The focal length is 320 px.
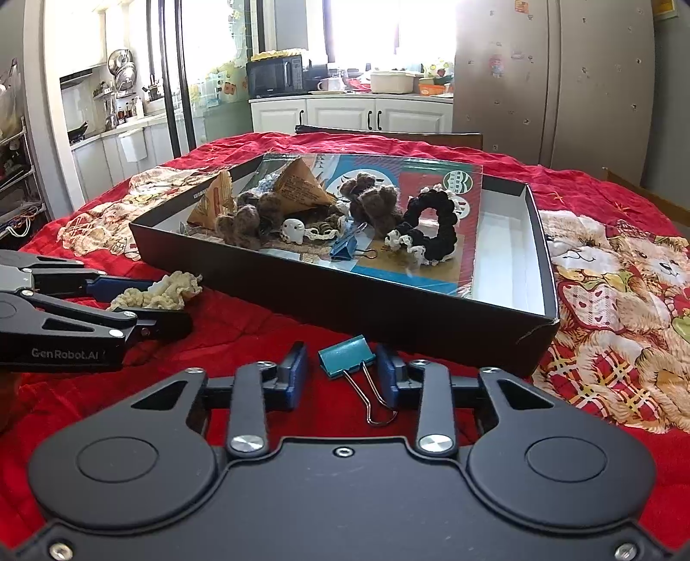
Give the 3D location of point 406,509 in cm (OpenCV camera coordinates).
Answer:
(1.0, 3.7, 3.9)

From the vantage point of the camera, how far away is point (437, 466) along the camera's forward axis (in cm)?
4.9

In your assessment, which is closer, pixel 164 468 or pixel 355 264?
pixel 164 468

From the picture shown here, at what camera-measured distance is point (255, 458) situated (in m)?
0.051

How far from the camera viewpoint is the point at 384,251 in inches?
9.56

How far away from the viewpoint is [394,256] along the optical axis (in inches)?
9.27

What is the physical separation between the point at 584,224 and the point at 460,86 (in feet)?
3.561

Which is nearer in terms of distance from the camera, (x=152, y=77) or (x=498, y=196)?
(x=498, y=196)

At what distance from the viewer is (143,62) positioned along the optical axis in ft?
8.458

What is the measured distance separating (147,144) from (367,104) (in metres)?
2.003

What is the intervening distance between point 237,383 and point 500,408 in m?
0.068

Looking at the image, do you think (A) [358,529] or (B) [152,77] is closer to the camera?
(A) [358,529]

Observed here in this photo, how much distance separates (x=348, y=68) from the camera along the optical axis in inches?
71.59

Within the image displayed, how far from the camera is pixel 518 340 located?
13.3cm

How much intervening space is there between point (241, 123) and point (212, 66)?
1.584 ft

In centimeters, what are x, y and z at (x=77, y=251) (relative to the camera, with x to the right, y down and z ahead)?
(-31.6, -2.4, 28.5)

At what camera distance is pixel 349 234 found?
0.257 metres
